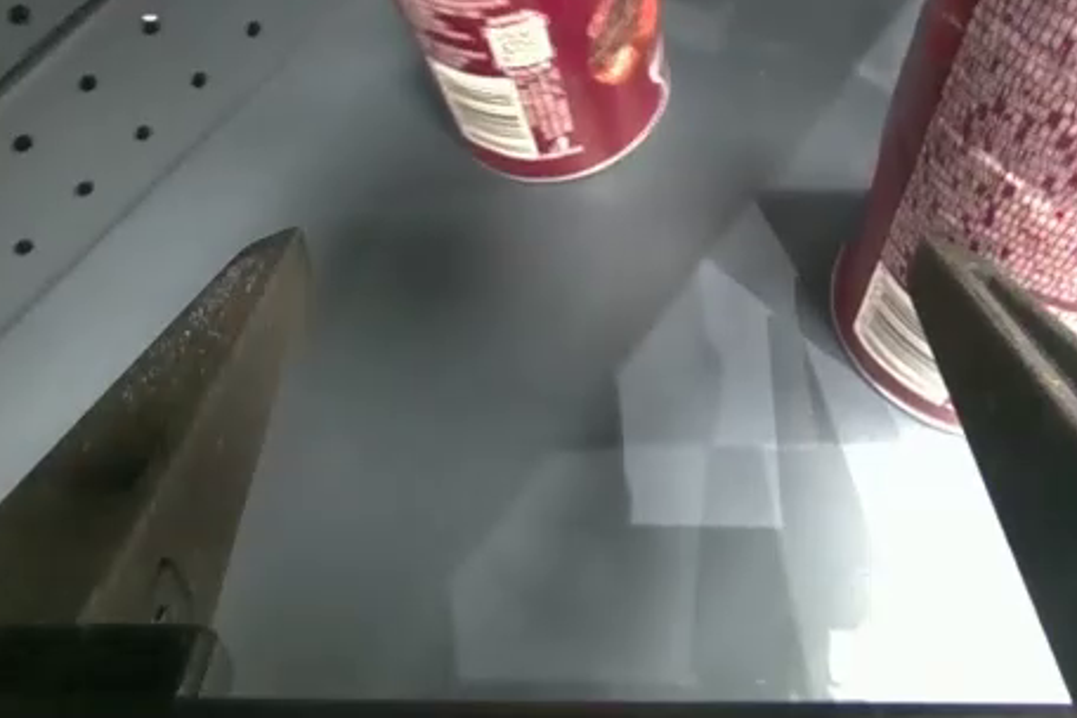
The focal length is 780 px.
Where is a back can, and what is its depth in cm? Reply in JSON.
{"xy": [527, 10], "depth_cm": 16.6}
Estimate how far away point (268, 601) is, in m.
0.18
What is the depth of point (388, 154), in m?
0.24
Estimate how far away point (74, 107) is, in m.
0.22
